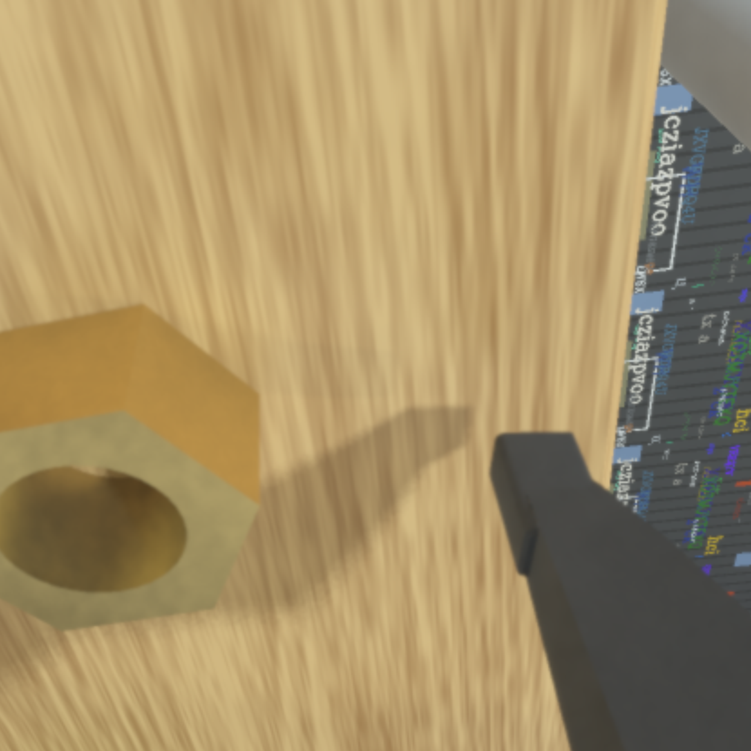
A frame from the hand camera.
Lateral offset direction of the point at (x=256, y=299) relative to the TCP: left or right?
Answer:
right
